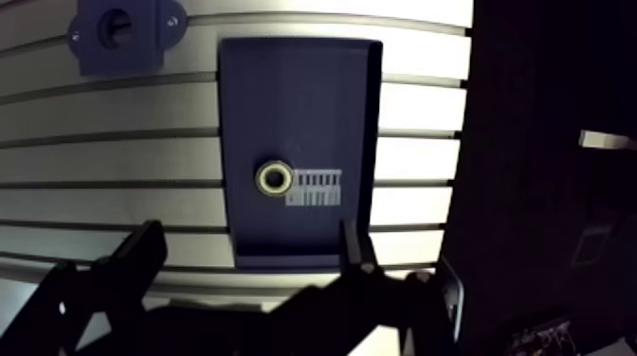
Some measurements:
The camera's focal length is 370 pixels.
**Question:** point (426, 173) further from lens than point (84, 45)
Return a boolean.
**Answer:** true

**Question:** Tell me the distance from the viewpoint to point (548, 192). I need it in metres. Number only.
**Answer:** 1.456

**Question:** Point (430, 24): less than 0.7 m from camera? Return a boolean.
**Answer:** true

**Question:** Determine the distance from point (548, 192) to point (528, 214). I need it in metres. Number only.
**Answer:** 0.146

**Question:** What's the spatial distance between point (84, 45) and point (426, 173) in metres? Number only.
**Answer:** 0.335

